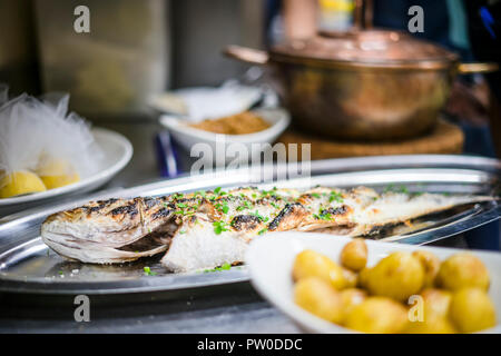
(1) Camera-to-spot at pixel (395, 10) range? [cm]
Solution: 125.0cm
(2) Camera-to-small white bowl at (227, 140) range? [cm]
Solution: 90.3cm
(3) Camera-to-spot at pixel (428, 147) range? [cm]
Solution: 95.5cm
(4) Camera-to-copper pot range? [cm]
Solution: 90.0cm
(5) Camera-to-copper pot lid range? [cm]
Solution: 91.1cm
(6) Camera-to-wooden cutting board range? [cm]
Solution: 95.3cm
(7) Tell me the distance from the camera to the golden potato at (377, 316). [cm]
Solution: 53.7cm
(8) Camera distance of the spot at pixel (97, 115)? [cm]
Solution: 104.1cm
